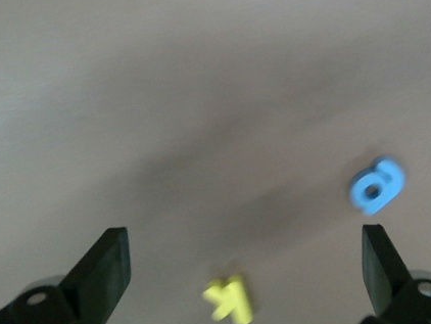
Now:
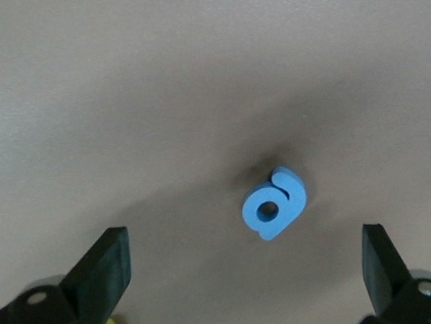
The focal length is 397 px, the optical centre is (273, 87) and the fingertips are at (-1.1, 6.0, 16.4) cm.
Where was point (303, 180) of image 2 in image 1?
[401, 166]
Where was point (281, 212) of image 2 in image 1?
[383, 192]
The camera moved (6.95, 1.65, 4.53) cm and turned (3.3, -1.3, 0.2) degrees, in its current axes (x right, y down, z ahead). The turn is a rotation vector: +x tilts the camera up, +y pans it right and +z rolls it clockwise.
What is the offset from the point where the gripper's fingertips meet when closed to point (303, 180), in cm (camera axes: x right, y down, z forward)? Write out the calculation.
Match in image 1: (401, 166)
Lens distortion: small
With the camera's turn undone = (401, 166) rotated by (-3.3, 1.3, -0.2) degrees = (413, 190)
Disparity in x = 413 − 303 = 110 px
Pixels from centre = 413 − 273 = 140 px
Depth = (focal length × move right − pixels from centre × move ahead) / disparity = (397 × 6.95 − 140 × 4.53) / 110 = (2759.15 − 634.2) / 110 = 2124.95 / 110 = 19.3 cm
Right of the camera = (x − centre x) × depth / focal length = (303 − 273) × 19.3 / 397 = 1.5 cm
Down from the camera = (y − centre y) × depth / focal length = (180 − 87) × 19.3 / 397 = 4.5 cm
From the fingertips = (right, down, depth) − fingertips = (1.5, 4.5, 19.3) − (-1.1, 6.0, 16.4) = (2.6, -1.5, 2.9) cm
Between the fingers? no
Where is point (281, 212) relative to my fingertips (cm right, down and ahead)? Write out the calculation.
Match in image 1: (383, 192)
Lens distortion: small
With the camera's turn undone = (383, 192) rotated by (-3.3, 1.3, -0.2) degrees = (395, 217)
Disparity in x = 395 − 281 = 114 px
Pixels from centre = 395 − 273 = 122 px
Depth = (focal length × move right − pixels from centre × move ahead) / disparity = (397 × 6.95 − 122 × 4.53) / 114 = (2759.15 − 552.66) / 114 = 2206.49 / 114 = 19.4 cm
Right of the camera = (x − centre x) × depth / focal length = (281 − 273) × 19.4 / 397 = 0.4 cm
Down from the camera = (y − centre y) × depth / focal length = (212 − 87) × 19.4 / 397 = 6.1 cm
From the fingertips = (right, down, depth) − fingertips = (0.4, 6.1, 19.4) − (-1.1, 6.0, 16.4) = (1.5, 0.1, 3.0) cm
Between the fingers? no
